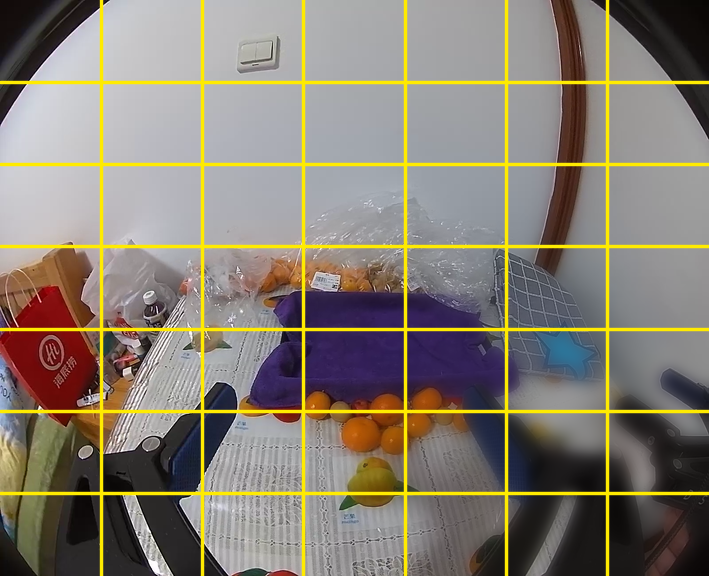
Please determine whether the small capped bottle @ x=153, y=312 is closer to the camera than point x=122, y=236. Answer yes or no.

Yes

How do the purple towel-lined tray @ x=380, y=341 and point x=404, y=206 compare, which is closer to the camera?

The purple towel-lined tray @ x=380, y=341

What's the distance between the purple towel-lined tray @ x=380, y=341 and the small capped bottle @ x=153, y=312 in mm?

~464 mm

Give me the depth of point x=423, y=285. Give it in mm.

~517 mm

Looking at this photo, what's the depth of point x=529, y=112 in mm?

~449 mm

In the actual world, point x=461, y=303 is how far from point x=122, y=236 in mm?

~861 mm

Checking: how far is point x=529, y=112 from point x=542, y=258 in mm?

~433 mm

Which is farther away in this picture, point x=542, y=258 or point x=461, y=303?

Point x=542, y=258

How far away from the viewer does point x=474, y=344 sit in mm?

~421 mm

